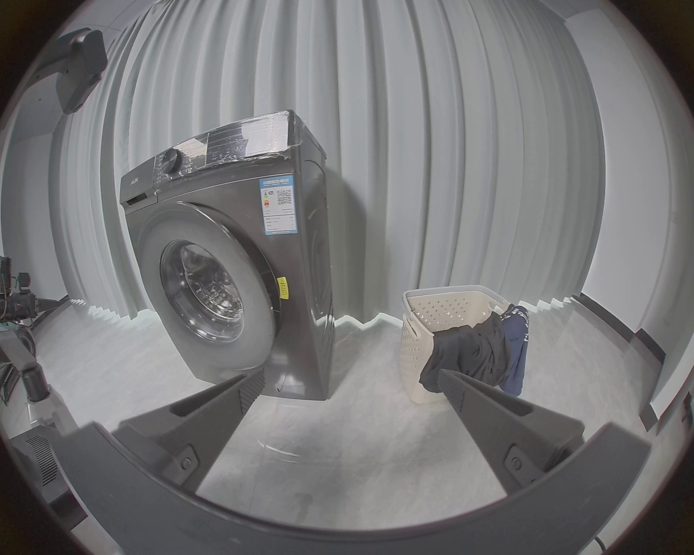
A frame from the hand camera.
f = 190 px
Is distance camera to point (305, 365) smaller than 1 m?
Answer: yes
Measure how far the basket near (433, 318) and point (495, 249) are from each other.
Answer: 0.619 m
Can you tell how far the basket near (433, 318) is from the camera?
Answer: 0.697 m
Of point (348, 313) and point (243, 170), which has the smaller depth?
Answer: point (243, 170)
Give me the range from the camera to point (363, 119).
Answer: 0.641 m
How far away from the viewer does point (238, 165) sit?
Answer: 0.293 m
